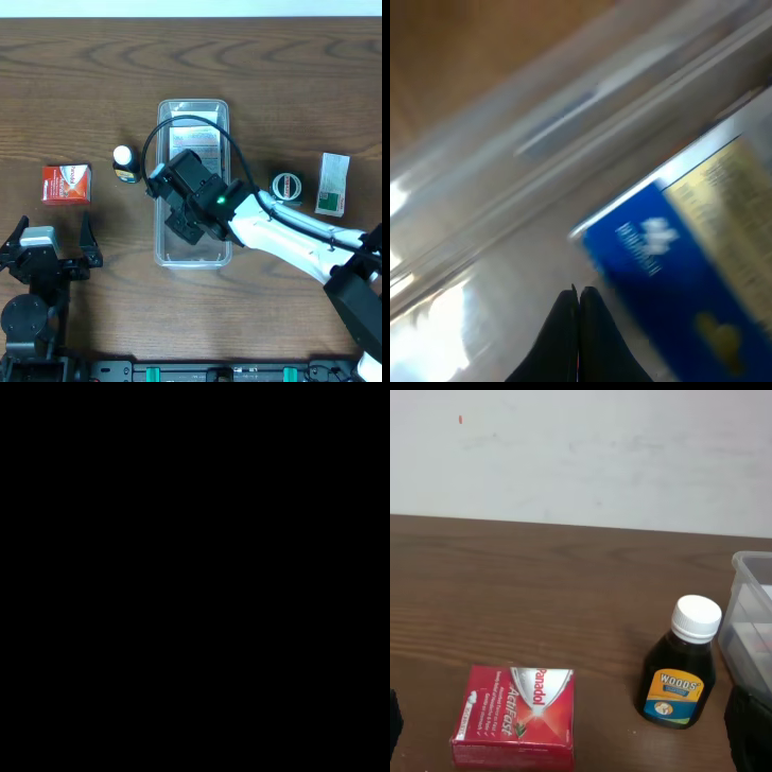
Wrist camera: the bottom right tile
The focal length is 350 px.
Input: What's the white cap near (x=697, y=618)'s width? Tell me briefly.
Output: 3.1 centimetres wide.
